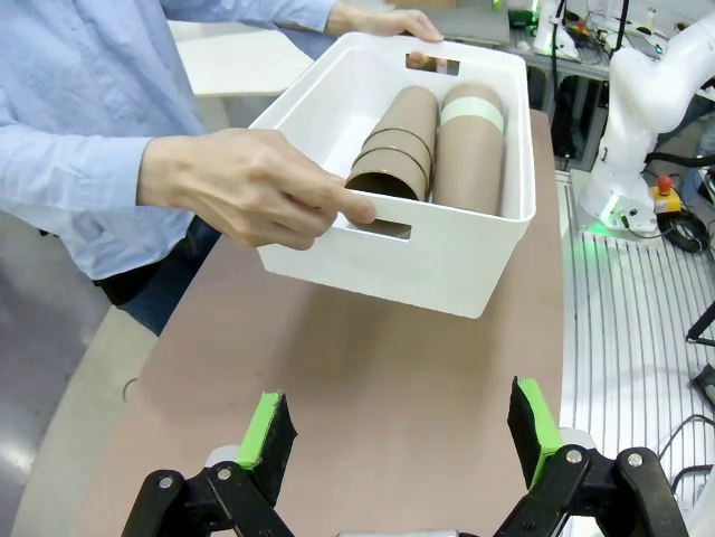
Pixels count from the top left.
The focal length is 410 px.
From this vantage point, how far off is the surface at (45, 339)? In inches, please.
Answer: Somewhere near 65.0 inches.
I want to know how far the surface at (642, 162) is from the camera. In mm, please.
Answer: 718 millimeters from the camera.
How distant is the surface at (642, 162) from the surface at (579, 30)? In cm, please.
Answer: ~163.9 centimeters
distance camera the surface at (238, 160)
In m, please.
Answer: Approximately 0.256 meters.
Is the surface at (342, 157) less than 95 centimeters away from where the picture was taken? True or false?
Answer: True
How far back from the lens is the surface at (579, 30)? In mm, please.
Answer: Looks like 1741 millimeters.
